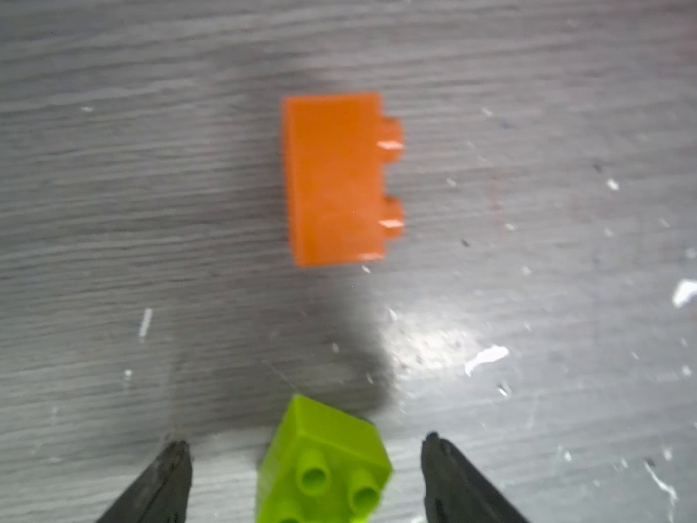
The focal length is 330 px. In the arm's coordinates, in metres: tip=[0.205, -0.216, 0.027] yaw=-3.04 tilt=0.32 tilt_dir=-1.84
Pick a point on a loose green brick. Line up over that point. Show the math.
Loose green brick: at (320, 481)
Spot straight below the gripper: (302, 461)
Offset right in the picture ~ 0.003 m
Offset up in the picture ~ 0.007 m (measured parallel to the ground, though from here the point appears below the landing spot)
Picture right, in the arm's axes = (cos(yaw), sin(yaw)) = (cos(-3.04), sin(-3.04)) = (-0.995, -0.101)
Picture up, in the arm's axes = (-sin(yaw), cos(yaw)) = (0.101, -0.995)
Move = offset right * picture right + offset up * picture up = 0.003 * (-0.995, -0.101) + 0.007 * (0.101, -0.995) = (-0.002, -0.007) m
Goal = tip + move = (0.205, -0.216) + (-0.002, -0.007) = (0.203, -0.223) m
Distance to move = sqrt((-0.002)**2 + (-0.007)**2) = 0.007 m
Lined up before moving (within 0.02 m)? 0.007 < 0.02, so yes
